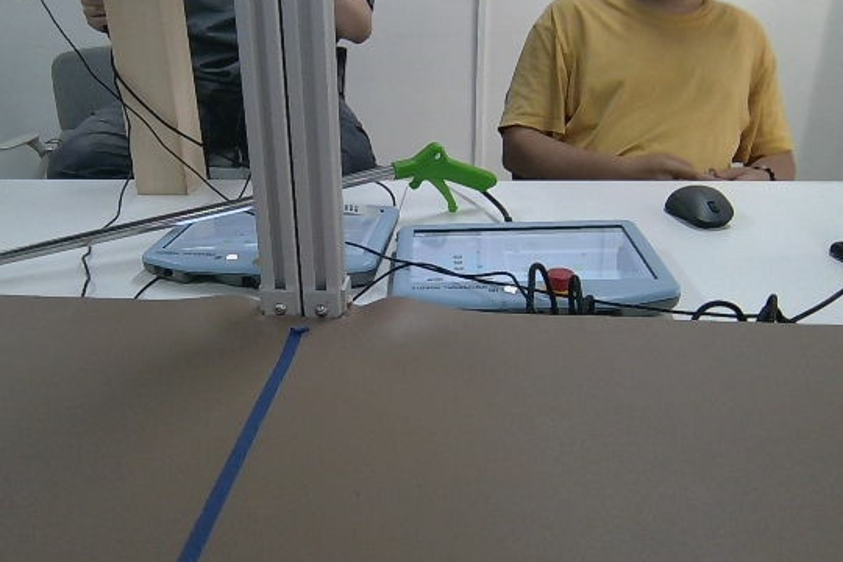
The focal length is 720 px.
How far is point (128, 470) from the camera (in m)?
0.410
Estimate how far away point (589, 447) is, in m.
0.410
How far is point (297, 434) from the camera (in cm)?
43.3
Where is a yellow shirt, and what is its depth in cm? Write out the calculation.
Pixel: (618, 78)
Endpoints: (521, 53), (781, 97)
Size in the image = √((781 - 521)² + (97 - 53)²) = 264 px
Physical size ≈ 52.1 cm
Depth = focal length × physical size / size in the image = 720 × 52.1 / 264 = 142.1 cm
